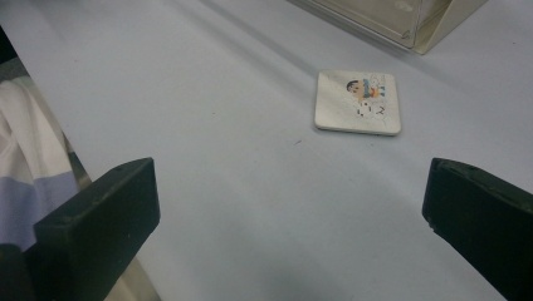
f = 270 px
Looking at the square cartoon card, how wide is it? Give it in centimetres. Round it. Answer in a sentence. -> Side to side, the width of the square cartoon card is about 6 cm.
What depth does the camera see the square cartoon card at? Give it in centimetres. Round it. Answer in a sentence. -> By my estimate, the square cartoon card is 20 cm from the camera.
